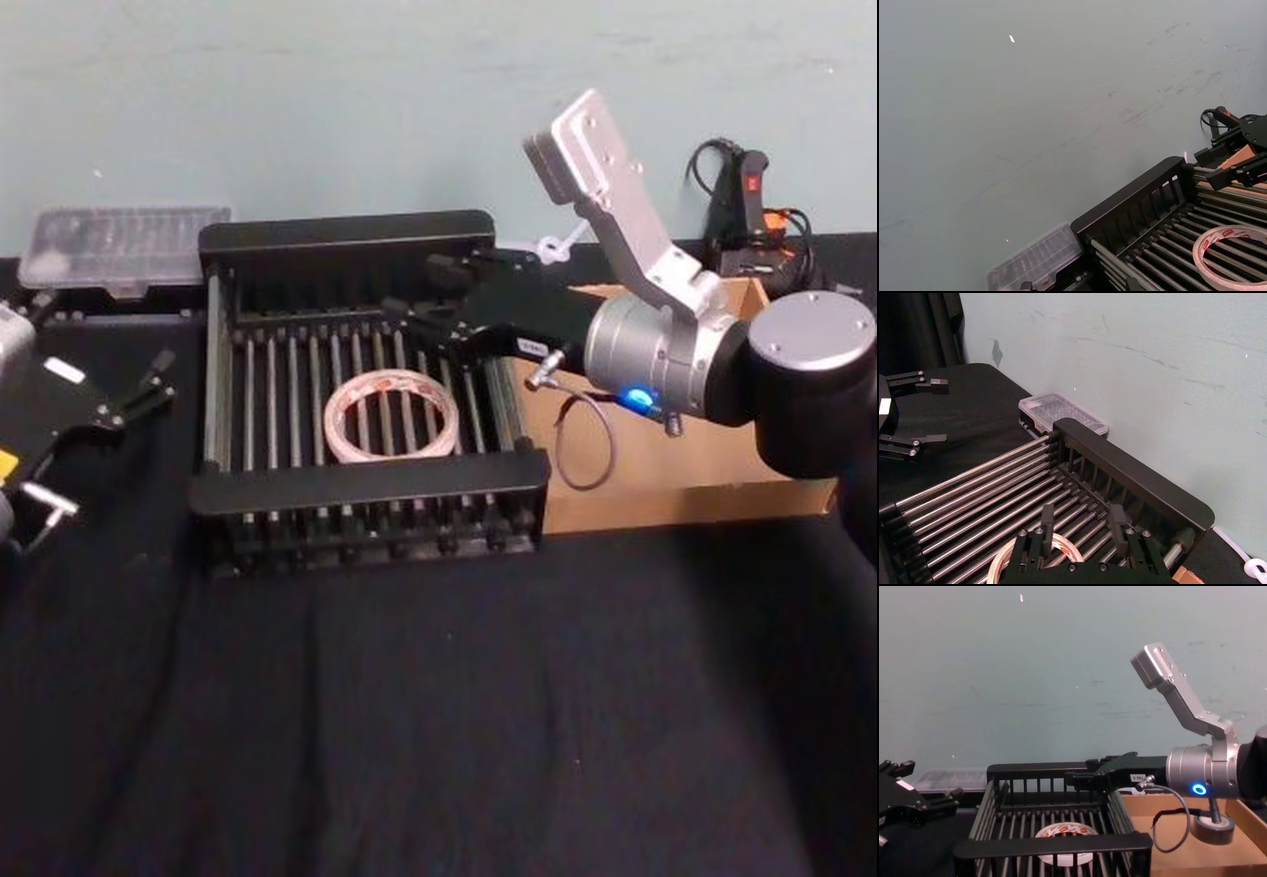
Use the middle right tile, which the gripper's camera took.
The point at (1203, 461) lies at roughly 294 mm from the camera.
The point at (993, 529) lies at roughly 277 mm from the camera.
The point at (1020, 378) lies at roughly 615 mm from the camera.
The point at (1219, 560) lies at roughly 279 mm from the camera.
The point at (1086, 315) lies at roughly 362 mm from the camera.
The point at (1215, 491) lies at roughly 296 mm from the camera.
